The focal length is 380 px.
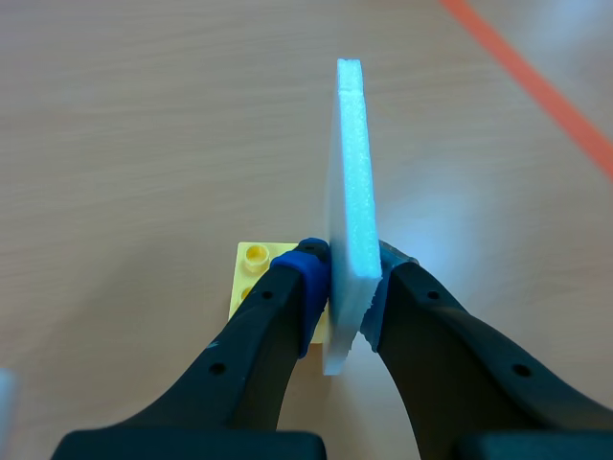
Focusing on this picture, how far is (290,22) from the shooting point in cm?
27.5

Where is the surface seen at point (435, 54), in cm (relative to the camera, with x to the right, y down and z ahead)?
(8.7, -12.6, 25.8)

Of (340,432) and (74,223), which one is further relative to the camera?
(74,223)

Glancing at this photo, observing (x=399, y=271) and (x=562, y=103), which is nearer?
(x=399, y=271)

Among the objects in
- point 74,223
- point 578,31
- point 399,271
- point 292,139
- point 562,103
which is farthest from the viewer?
point 578,31

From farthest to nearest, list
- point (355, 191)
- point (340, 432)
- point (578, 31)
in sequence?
point (578, 31) > point (340, 432) > point (355, 191)

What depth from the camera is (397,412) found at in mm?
131

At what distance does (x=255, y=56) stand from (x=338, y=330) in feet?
0.708

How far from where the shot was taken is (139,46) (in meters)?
0.253

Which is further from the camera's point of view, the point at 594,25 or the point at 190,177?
the point at 594,25

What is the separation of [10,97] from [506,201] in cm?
28.5

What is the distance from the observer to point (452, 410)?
78mm

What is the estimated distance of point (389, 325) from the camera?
106 mm

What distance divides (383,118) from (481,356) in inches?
6.86

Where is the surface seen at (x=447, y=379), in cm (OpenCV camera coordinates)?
(2.9, 3.0, 7.9)

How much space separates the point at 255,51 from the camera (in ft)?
0.830

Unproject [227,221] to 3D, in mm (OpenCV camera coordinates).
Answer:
(-38, -7, 175)

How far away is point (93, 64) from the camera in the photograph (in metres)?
0.241

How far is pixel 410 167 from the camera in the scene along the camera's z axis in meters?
0.197

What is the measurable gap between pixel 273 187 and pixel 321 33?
0.149 m

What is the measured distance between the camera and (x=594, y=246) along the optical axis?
0.564ft

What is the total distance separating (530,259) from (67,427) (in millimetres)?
194

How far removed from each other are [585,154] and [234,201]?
19.3 cm
